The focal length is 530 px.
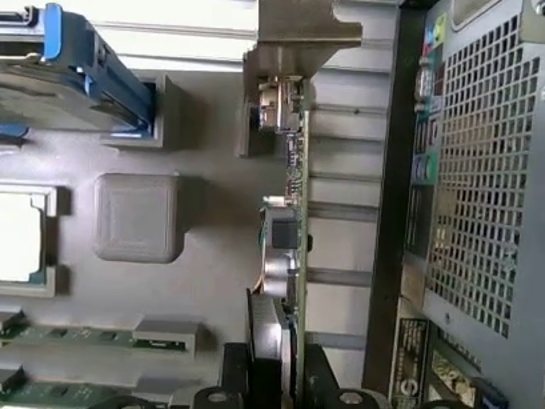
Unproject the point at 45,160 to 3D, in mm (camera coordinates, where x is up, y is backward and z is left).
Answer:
(27, -309, 137)

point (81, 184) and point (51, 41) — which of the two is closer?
point (51, 41)

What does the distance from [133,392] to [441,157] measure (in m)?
0.21

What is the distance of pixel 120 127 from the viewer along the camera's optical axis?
27.8 centimetres

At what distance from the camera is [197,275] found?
12.26 inches

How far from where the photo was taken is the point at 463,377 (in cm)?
21.3

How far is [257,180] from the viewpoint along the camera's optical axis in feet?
1.02

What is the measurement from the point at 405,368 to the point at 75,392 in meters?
0.20

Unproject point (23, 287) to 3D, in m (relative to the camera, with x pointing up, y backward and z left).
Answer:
(-0.049, -0.299, 0.148)

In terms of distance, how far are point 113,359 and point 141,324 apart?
3.2 cm

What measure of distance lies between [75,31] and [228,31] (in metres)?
0.17

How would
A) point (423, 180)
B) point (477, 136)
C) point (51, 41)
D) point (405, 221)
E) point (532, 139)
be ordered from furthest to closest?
point (405, 221) → point (423, 180) → point (477, 136) → point (532, 139) → point (51, 41)

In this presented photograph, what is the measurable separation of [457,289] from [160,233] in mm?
129

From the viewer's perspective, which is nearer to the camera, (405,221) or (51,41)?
(51,41)

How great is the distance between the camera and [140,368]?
0.31m

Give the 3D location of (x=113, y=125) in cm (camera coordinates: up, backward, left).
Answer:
(4.2, -27.4, 8.4)

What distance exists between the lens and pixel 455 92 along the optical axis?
0.24 meters

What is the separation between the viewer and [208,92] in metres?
0.31

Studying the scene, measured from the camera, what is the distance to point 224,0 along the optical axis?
313 mm

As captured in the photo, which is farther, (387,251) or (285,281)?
(387,251)

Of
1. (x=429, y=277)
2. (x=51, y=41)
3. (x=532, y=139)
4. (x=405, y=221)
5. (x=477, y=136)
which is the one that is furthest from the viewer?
(x=405, y=221)

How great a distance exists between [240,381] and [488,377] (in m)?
0.11

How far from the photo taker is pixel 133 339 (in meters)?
0.29
